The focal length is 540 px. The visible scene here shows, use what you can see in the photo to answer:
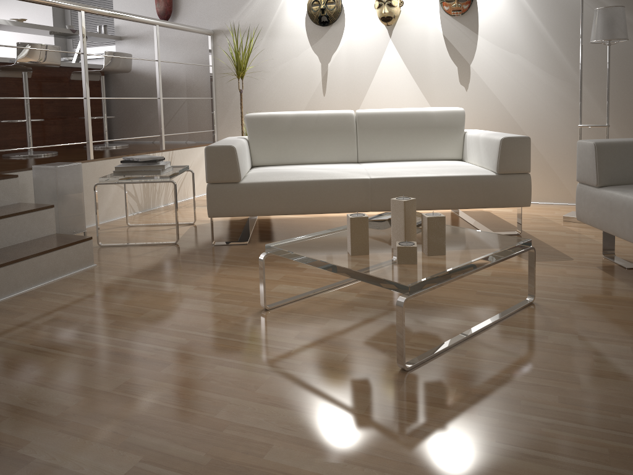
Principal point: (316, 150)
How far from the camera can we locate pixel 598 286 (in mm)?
2226

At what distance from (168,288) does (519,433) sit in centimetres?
157

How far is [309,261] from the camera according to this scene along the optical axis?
1.89 meters

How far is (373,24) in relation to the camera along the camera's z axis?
440 cm

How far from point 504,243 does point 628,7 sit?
2595 millimetres

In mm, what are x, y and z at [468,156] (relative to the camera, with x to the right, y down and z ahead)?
(963, 34, 3420)

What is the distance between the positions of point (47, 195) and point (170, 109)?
2.30m

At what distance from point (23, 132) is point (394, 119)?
3208mm

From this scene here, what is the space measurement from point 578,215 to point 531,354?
1142mm

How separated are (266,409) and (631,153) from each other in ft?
6.42

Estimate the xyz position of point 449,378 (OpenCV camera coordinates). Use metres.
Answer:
(0.38, 0.64, 1.52)

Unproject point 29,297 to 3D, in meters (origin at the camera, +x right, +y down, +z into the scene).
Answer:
(-1.21, 0.62, 2.29)

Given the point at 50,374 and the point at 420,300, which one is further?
the point at 420,300

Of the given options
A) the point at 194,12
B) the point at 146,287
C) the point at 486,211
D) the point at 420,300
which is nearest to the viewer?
the point at 420,300

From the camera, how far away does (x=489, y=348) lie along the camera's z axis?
170cm

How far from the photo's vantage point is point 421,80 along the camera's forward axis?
4295mm

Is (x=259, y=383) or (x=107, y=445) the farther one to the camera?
(x=259, y=383)

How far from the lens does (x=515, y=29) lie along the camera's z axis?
3990mm

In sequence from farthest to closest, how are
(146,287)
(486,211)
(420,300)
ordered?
1. (486,211)
2. (146,287)
3. (420,300)

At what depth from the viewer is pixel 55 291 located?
92.8 inches

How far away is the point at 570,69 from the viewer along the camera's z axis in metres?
3.87

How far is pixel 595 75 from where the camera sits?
3.81 metres

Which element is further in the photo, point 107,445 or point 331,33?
point 331,33
